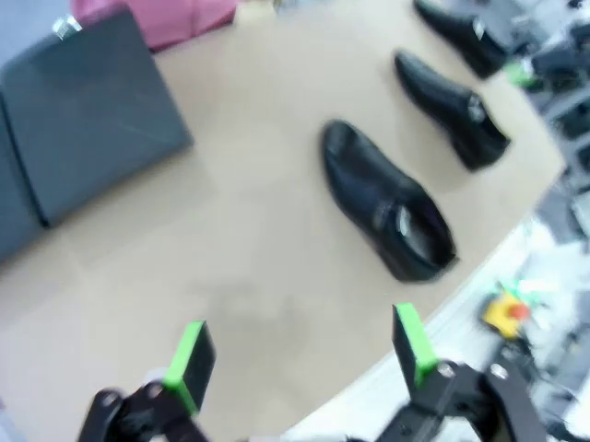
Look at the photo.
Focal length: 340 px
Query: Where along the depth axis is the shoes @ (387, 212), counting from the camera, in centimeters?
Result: 40.5
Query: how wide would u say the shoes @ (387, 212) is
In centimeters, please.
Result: 9.4
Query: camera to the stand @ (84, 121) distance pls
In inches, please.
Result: 13.5
